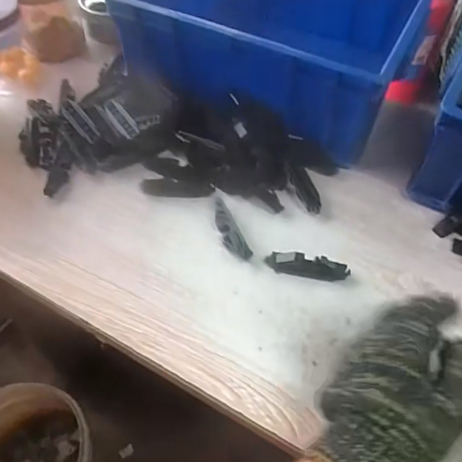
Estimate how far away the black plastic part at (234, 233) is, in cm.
47.1
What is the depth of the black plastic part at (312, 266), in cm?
44.5
